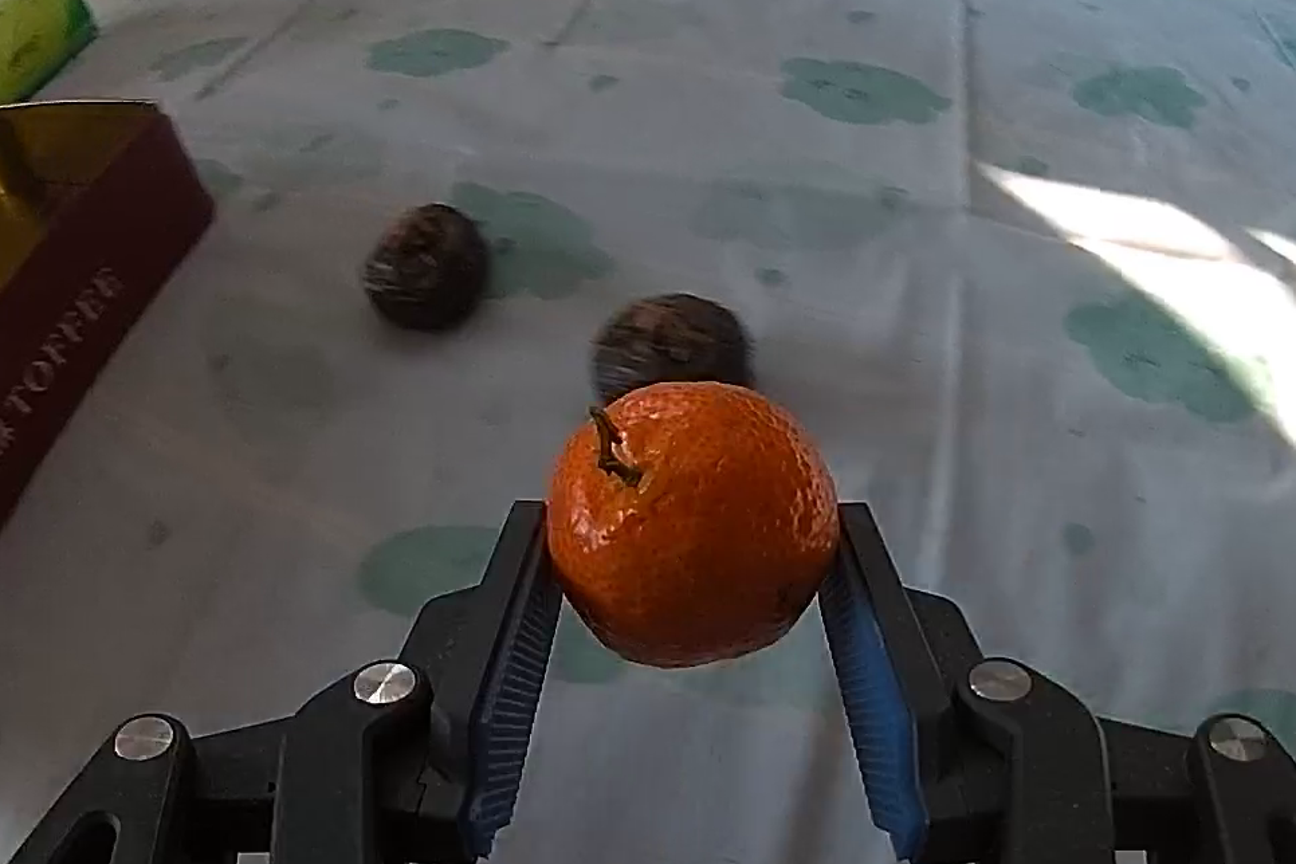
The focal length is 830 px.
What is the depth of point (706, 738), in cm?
15.2
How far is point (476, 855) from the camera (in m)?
0.066
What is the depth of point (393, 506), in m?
0.194
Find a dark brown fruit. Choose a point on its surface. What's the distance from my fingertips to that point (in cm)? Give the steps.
Where the fingertips would meet: pixel (691, 542), depth ~ 12.9 cm
Dark brown fruit: pixel (427, 266), depth ~ 22.3 cm
Ahead = object depth - fingertip depth = 22.3 - 12.9 = 9.4 cm
Right of the fingertips ~ -7.3 cm
Down from the fingertips ~ -5.0 cm
Total distance = sqrt(ahead**2 + right**2 + down**2) = sqrt(9.4**2 + (-7.3)**2 + (-5.0)**2) = 12.9 cm
